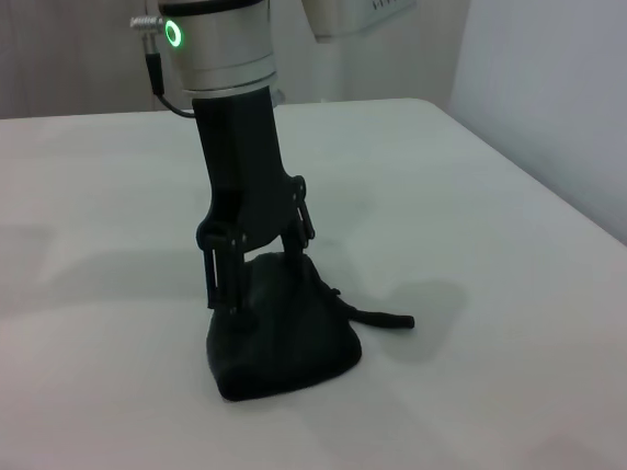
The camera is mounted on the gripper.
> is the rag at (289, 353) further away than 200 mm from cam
yes
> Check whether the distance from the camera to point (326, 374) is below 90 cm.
yes
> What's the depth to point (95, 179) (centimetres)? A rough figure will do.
60 cm
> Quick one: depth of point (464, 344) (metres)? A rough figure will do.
0.44 m
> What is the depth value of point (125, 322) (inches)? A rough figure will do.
17 in
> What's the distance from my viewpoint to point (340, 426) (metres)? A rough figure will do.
0.37 m
